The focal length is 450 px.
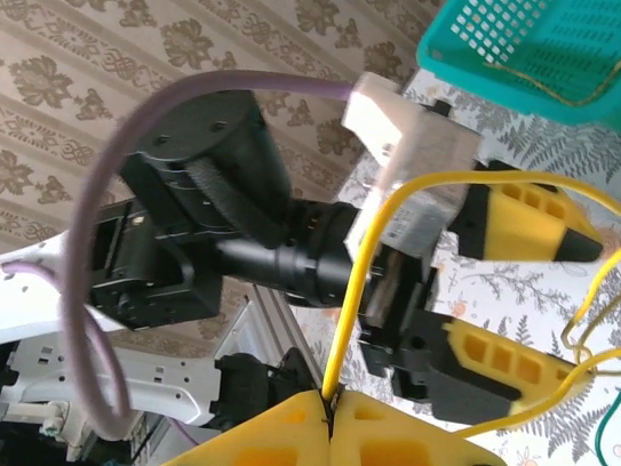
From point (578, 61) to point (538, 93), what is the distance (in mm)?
45

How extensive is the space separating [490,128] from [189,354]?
0.673m

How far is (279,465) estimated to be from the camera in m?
0.072

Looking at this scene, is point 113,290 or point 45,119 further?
point 45,119

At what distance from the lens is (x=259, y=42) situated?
0.660 meters

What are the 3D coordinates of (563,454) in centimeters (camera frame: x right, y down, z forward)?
(19.0, 16.6, 32.2)

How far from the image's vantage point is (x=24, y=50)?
577mm

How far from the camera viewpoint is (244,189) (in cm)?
20.1

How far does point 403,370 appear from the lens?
20.8 cm

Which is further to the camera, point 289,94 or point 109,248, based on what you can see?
point 289,94

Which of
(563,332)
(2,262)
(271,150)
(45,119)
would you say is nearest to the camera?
(271,150)

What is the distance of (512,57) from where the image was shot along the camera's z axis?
0.499 m

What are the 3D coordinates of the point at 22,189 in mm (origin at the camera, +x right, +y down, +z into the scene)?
(-413, -63, 648)

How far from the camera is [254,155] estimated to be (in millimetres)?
198

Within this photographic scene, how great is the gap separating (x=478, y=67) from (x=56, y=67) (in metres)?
0.532

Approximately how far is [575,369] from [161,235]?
7.91 inches

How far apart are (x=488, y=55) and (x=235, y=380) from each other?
464 millimetres

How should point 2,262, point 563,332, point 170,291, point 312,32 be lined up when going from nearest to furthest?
point 170,291, point 2,262, point 563,332, point 312,32

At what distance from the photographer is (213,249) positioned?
0.253m

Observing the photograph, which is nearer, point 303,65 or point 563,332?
point 563,332

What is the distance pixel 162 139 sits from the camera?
0.644ft

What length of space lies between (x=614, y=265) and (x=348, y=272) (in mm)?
253

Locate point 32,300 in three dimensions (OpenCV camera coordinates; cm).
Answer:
(-17.3, 4.2, 27.9)
